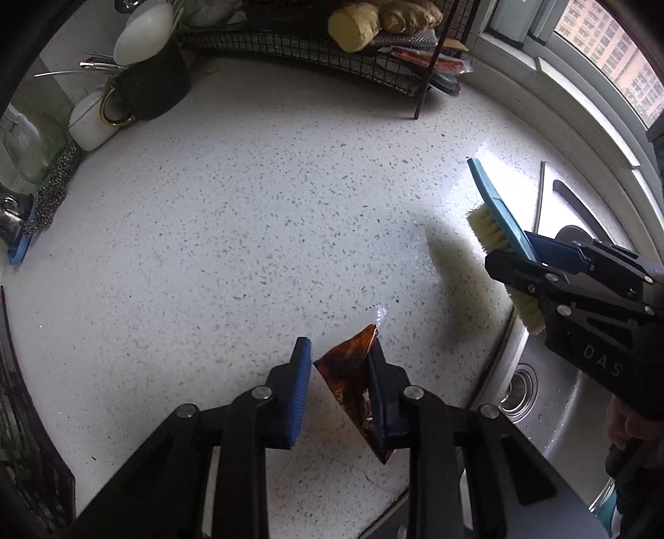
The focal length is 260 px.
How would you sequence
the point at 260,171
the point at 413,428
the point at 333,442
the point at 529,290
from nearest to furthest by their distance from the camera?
the point at 413,428, the point at 529,290, the point at 333,442, the point at 260,171

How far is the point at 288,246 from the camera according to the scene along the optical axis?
18.4 centimetres

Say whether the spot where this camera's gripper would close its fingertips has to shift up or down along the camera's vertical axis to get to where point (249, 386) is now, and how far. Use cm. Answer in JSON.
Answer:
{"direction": "down", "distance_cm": 4.1}

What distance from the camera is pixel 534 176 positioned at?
0.220 meters

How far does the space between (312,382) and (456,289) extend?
0.129 meters

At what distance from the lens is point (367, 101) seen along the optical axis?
224 mm

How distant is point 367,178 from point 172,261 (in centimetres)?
17.7

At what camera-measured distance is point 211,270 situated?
0.579 ft

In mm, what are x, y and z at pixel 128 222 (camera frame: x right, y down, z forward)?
(-203, -55, 182)

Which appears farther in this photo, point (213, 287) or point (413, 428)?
point (213, 287)

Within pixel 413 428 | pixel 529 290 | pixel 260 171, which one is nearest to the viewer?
pixel 413 428

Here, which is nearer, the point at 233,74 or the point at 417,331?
the point at 417,331

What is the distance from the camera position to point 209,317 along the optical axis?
0.169 metres

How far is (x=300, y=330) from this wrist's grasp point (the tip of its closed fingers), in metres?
0.047

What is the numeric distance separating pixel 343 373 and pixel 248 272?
10.7cm

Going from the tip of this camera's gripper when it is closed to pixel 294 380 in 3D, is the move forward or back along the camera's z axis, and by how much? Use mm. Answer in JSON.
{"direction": "back", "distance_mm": 45}

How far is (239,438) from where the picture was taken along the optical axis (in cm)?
5.3

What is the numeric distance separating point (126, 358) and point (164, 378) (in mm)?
47

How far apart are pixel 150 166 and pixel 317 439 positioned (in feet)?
0.989

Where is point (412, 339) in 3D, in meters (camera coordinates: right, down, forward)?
(0.055, 0.044, 0.173)

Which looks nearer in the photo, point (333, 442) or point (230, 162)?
point (333, 442)

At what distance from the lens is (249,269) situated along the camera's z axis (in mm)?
179

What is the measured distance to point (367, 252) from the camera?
0.186 meters

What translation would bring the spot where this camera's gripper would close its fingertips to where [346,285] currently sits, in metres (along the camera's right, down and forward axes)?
(0.007, -0.030, 0.049)

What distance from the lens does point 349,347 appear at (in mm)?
115

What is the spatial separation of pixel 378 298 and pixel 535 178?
0.840 ft

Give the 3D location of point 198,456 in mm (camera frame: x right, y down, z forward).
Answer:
(-38, 50, 50)
